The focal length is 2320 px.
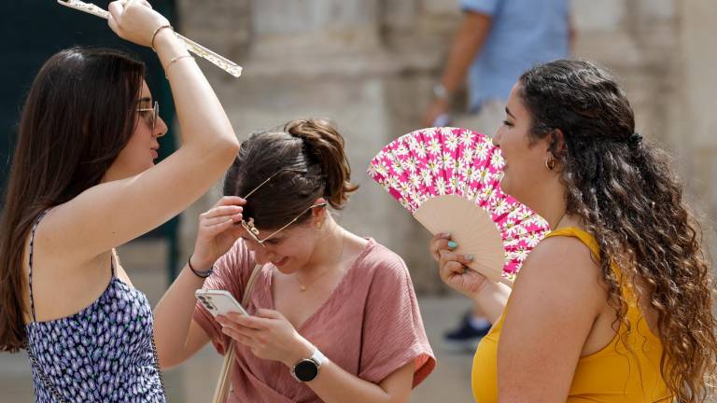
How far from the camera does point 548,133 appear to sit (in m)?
5.30

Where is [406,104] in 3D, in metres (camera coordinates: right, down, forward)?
(0.32, -0.65, 15.41)

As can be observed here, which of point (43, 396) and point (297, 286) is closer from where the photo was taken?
point (43, 396)

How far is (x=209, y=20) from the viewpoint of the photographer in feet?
50.2

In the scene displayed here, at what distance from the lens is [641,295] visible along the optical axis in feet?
16.6

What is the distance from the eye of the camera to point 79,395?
5.34 m

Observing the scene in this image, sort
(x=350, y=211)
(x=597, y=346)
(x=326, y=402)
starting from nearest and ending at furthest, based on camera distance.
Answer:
(x=597, y=346)
(x=326, y=402)
(x=350, y=211)

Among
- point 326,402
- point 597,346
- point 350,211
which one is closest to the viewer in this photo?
point 597,346

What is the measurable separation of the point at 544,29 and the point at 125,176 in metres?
7.04

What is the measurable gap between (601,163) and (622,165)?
0.05m

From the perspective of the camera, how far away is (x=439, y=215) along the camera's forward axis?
20.3 ft

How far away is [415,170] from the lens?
6359 millimetres

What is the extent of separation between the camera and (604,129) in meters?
5.25

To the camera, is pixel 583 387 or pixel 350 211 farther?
pixel 350 211

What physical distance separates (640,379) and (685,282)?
29cm

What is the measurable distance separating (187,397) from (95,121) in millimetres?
6649

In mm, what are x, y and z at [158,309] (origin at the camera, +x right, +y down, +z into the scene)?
(-550, 296, 6375)

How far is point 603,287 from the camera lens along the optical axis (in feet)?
16.2

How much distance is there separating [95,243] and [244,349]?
52.9 inches

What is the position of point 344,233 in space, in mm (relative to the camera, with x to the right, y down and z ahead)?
(-41, 92, 6598)

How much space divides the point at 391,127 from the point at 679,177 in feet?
32.2

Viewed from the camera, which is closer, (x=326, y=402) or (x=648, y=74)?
(x=326, y=402)

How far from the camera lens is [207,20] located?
15320 millimetres
